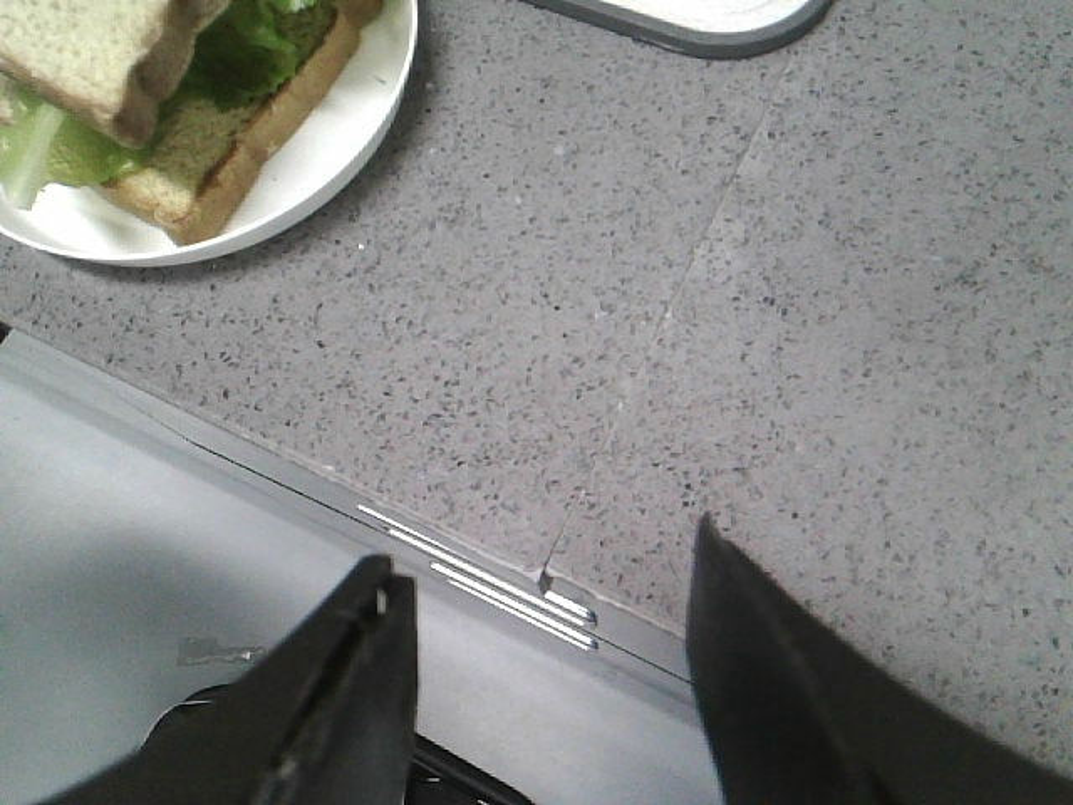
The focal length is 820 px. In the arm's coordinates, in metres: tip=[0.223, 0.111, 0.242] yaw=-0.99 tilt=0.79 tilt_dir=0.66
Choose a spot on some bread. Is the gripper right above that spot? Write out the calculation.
Bread: pixel (113, 83)
Where the gripper would land: (619, 744)
Offset right in the picture ≈ -0.125 m
Offset up in the picture ≈ 0.157 m
Picture right, in the arm's axes = (cos(yaw), sin(yaw)) = (cos(-0.99), sin(-0.99)) = (0.549, -0.836)
Picture up, in the arm's axes = (-sin(yaw), cos(yaw)) = (0.836, 0.549)
Move = offset right * picture right + offset up * picture up = -0.125 * (0.549, -0.836) + 0.157 * (0.836, 0.549) = (0.063, 0.191) m
New position = tip + move = (0.223, 0.111) + (0.063, 0.191) = (0.286, 0.302) m
Distance to move = sqrt(0.063^2 + 0.191^2) = 0.201 m
Lined up (within 0.02 m)? 0.201 >= 0.02, so no
